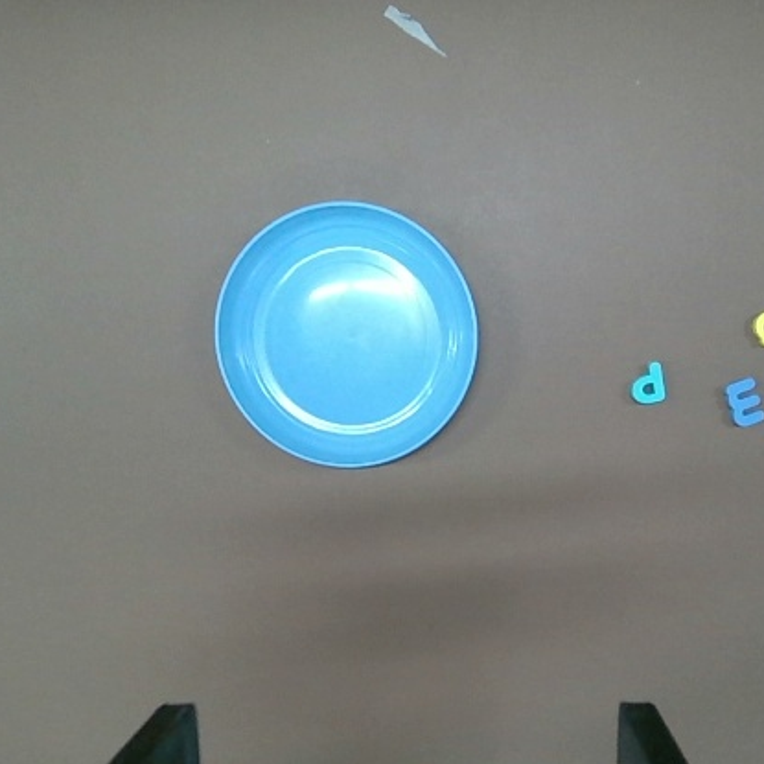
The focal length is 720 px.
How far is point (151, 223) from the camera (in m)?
0.545
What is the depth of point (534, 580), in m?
0.591
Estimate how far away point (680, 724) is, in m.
0.612
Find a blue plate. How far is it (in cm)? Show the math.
Pixel: (348, 332)
Endpoints: (251, 239), (441, 429)
Apparent size = sqrt((441 - 251)^2 + (429 - 239)^2) = 269 px
True size: about 20.0 cm
Depth = focal length * true size / apparent size = 720 * 20.0 / 269 = 53.5 cm
